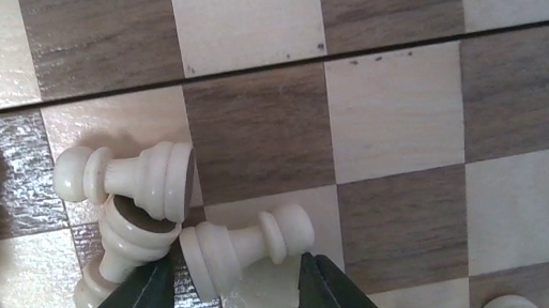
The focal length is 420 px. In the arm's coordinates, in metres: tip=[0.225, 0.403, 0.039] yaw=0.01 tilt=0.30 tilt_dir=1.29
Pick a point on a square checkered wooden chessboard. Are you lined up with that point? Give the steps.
Square checkered wooden chessboard: pixel (310, 28)
Going straight down, the gripper lands at: (236, 277)
Offset right in the image: about 0.016 m
Offset up in the image: about 0.055 m
Image right, in the arm's axes = (cos(yaw), sin(yaw)) = (cos(0.01), sin(0.01)) = (1.000, 0.010)
Image up, in the arm's axes = (-sin(yaw), cos(yaw)) = (-0.010, 1.000)
Move = offset right * image right + offset up * image up = 0.016 * (1.000, 0.010) + 0.055 * (-0.010, 1.000) = (0.015, 0.055) m
Target = tip + move = (0.225, 0.403) + (0.015, 0.055) = (0.240, 0.458) m
Distance to move = sqrt(0.015^2 + 0.055^2) = 0.057 m
Lined up (within 0.02 m)? 0.057 >= 0.02, so no
